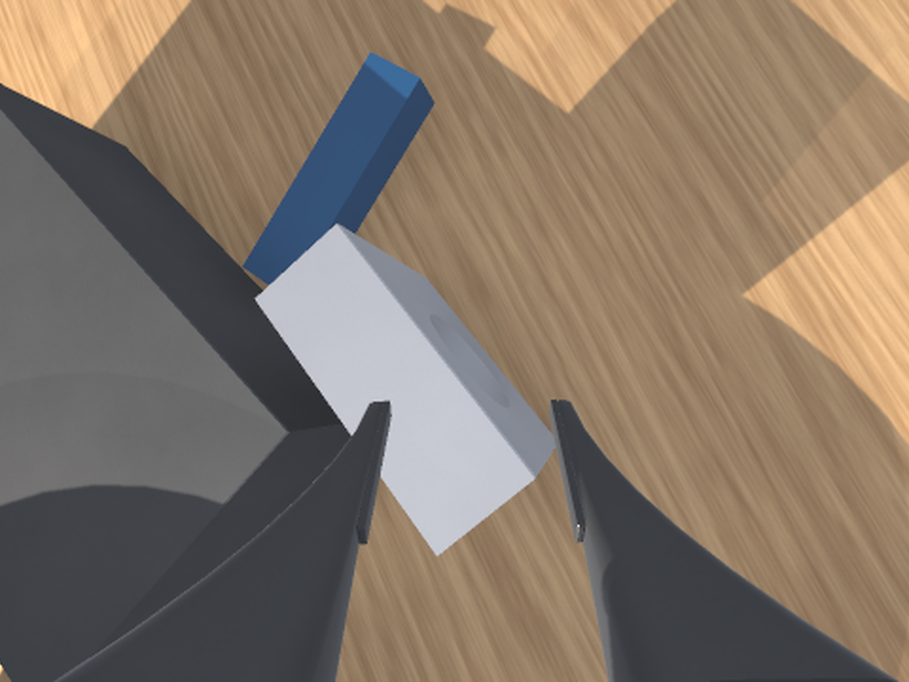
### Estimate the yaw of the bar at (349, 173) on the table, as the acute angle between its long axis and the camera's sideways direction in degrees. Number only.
57

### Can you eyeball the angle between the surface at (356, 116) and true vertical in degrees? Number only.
90

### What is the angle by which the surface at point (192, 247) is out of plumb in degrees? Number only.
0

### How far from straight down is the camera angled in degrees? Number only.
16

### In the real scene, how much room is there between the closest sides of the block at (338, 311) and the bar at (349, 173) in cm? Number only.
3.0

